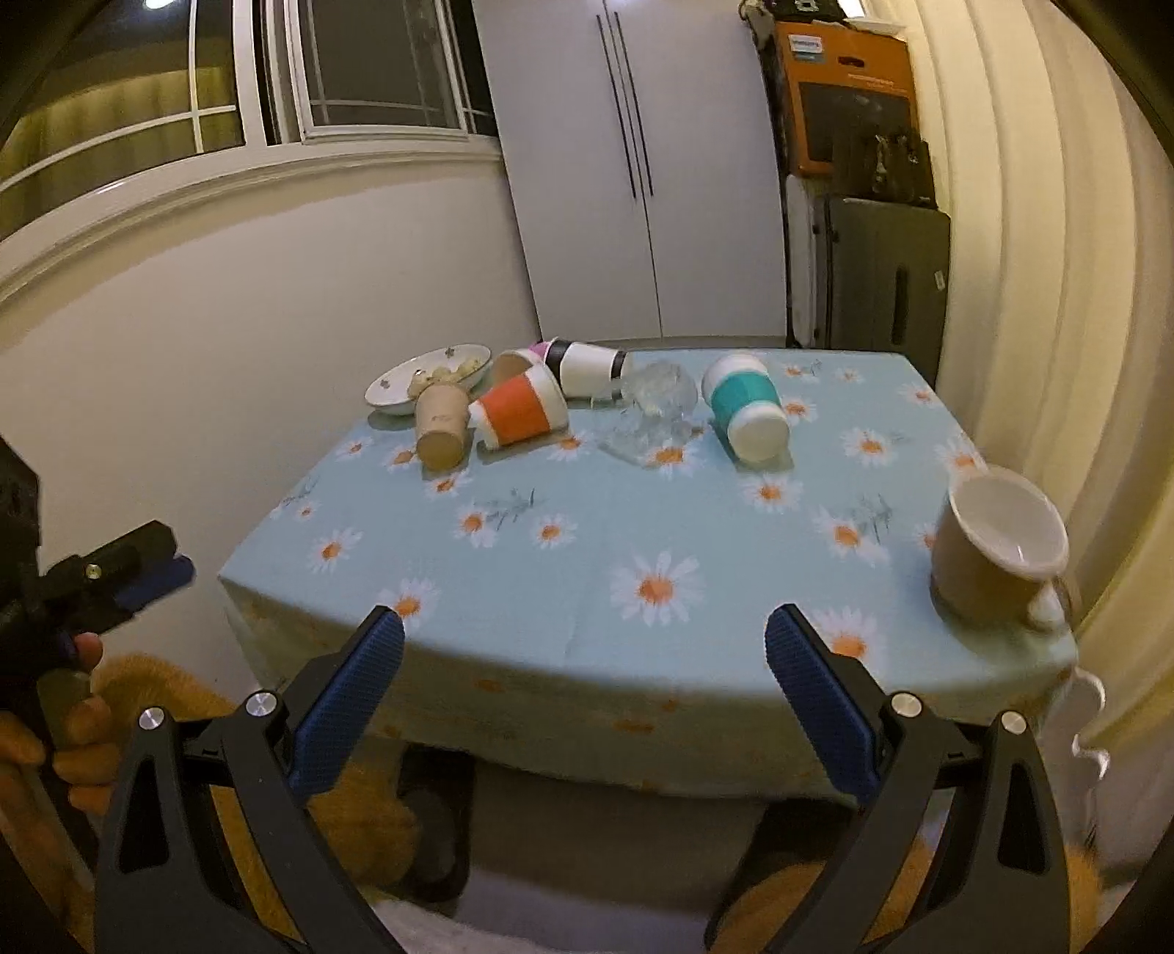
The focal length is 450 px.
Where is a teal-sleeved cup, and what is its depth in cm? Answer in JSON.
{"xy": [739, 392], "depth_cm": 37.8}
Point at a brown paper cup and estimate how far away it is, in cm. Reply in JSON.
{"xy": [442, 409], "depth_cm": 46.4}
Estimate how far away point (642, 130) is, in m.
1.230
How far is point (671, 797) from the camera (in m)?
0.512
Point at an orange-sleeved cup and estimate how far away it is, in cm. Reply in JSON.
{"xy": [527, 405], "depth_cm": 45.2}
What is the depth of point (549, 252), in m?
1.620
